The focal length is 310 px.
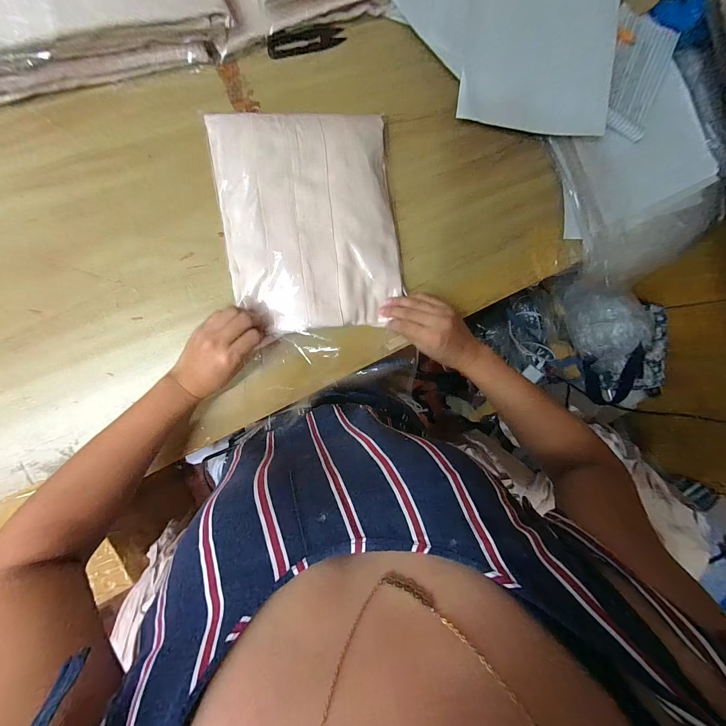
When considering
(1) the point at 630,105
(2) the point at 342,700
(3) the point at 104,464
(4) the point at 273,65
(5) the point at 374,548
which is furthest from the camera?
(1) the point at 630,105

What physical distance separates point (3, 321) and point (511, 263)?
0.626m

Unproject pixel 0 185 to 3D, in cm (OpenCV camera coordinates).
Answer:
(-39.1, -19.2, 33.7)

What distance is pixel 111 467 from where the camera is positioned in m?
0.280

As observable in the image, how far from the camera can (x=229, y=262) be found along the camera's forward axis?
0.370 meters

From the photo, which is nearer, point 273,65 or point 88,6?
point 88,6

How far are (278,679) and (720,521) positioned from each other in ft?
4.520

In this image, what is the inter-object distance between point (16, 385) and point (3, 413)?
0.032 m

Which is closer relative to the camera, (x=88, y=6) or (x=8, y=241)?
(x=88, y=6)

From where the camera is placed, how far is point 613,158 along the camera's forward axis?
45.5 cm

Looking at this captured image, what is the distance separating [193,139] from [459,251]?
358mm

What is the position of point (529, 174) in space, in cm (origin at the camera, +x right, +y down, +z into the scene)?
(24.0, -27.1, 45.1)

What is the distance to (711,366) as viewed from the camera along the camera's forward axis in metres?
0.717

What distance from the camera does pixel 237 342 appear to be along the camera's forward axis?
12.73 inches

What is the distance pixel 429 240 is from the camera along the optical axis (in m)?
0.428

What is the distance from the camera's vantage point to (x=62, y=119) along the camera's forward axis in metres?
0.345

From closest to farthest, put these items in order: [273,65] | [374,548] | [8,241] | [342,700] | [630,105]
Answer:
[342,700] < [374,548] < [8,241] < [273,65] < [630,105]

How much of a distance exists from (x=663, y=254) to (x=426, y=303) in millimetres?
378

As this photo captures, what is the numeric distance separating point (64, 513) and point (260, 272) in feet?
0.914

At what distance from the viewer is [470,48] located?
400 millimetres

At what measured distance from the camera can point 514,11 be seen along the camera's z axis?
40.5 cm

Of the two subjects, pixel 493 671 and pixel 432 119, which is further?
pixel 432 119

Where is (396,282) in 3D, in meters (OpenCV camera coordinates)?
(0.043, -0.103, 0.400)
